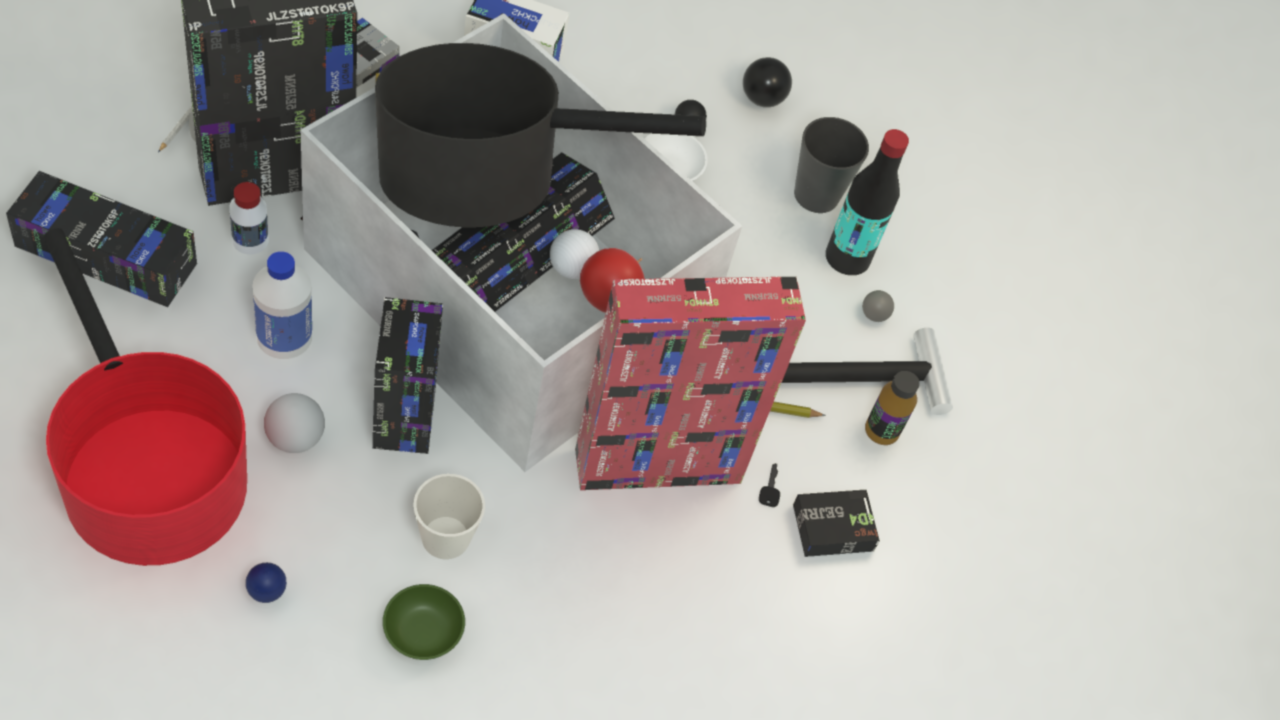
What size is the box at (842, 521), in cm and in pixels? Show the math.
Actual span ≈ 8.9 cm
Endpoints: (797, 525), (873, 519)
Apparent span = √((873 − 797)² + (525 − 519)²) = 76 px
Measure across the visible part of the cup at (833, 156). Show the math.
Actual span ≈ 12.1 cm
Endpoints: (825, 212), (839, 118)
Apparent span = √((839 − 825)² + (212 − 118)²) = 95 px
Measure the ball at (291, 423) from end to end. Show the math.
Actual span ≈ 6.5 cm
Endpoints: (264, 423), (324, 423)
Apparent span = 324 − 264 = 60 px
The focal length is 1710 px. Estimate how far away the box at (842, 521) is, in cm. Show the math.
Distance = focal length × actual span / apparent span = 1710 × 8.9 / 76 = 200.2 cm
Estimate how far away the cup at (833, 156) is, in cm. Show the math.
Distance = focal length × actual span / apparent span = 1710 × 12.1 / 95 = 217.8 cm
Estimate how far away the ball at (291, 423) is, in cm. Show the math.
Distance = focal length × actual span / apparent span = 1710 × 6.5 / 60 = 185.2 cm
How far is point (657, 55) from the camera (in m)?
2.336
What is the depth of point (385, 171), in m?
1.884
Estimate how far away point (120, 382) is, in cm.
185.6
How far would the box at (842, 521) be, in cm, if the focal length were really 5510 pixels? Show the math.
Distance = focal length × actual span / apparent span = 5510 × 8.9 / 76 = 645.2 cm
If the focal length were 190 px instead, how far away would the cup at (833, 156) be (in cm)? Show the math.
Distance = focal length × actual span / apparent span = 190 × 12.1 / 95 = 24.2 cm
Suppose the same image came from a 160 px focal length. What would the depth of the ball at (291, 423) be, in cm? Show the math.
Distance = focal length × actual span / apparent span = 160 × 6.5 / 60 = 17.3 cm
